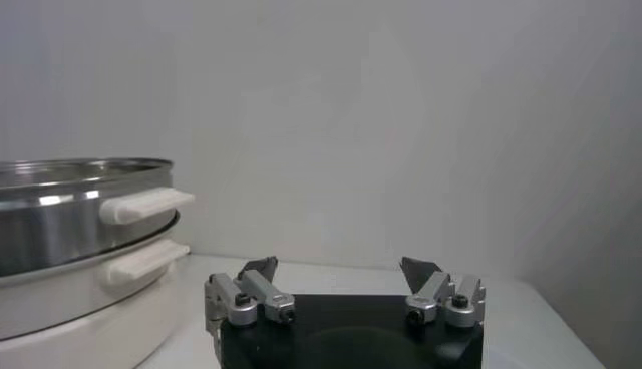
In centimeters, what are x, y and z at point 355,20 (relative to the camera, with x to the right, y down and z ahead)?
(5.3, -28.4, 56.2)

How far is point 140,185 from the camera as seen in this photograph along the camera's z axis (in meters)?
0.345

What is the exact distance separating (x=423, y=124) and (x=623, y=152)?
0.311m

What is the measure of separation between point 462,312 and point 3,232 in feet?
1.118

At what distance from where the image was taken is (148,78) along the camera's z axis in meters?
0.666

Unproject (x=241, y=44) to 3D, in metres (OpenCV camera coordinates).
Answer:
(-0.157, -0.265, 0.613)

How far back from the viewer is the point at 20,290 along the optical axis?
27.4cm

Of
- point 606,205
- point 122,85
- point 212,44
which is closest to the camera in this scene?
point 606,205

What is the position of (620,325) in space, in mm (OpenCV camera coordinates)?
(512, 241, 566)

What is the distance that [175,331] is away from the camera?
0.437 metres

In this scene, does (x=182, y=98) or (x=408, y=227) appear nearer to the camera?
(x=408, y=227)

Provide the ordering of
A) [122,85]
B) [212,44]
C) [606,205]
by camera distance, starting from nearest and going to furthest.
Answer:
[606,205]
[212,44]
[122,85]

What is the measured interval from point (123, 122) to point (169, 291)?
456 mm

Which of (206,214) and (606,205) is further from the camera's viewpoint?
(206,214)

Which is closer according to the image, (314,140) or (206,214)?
(314,140)

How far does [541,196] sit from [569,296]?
7.50 inches

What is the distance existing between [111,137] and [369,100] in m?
0.559

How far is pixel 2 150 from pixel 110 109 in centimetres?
33.5

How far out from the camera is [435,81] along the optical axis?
1.809 feet

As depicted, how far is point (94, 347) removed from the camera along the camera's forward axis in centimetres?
31.7

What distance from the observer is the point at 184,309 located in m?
0.489

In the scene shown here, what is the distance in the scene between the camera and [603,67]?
50.1 centimetres

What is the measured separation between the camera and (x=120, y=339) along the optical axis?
33.8 centimetres
